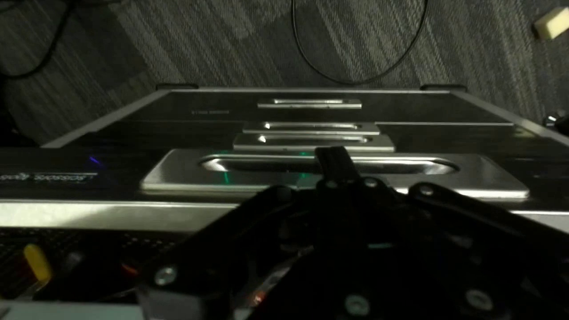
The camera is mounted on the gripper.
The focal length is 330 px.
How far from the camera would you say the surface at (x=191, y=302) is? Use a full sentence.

The depth of the surface at (x=191, y=302) is 3.0 inches.

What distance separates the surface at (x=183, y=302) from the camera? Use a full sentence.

The camera sees the surface at (x=183, y=302) at a depth of 3.0 inches.

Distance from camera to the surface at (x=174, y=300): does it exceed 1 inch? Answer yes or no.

yes

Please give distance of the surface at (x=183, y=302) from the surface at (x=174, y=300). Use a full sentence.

From the surface at (x=183, y=302) to the surface at (x=174, y=300) it is 0.1 inches.

